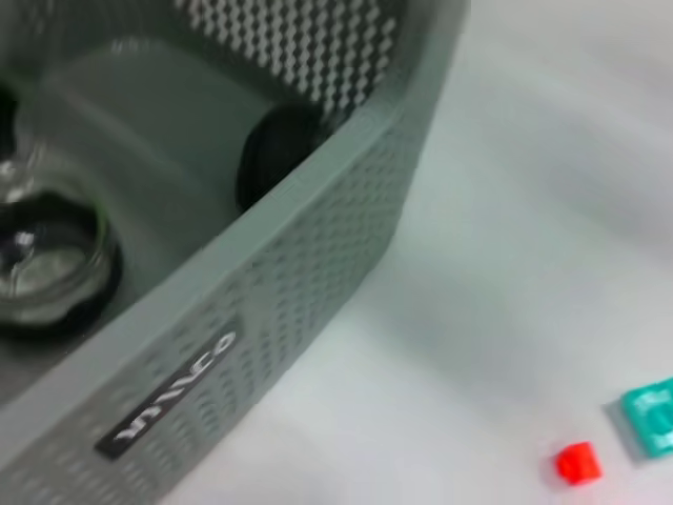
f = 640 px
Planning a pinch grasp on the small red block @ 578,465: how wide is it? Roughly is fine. 0.02 meters.
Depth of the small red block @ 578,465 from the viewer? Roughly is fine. 0.29 meters.
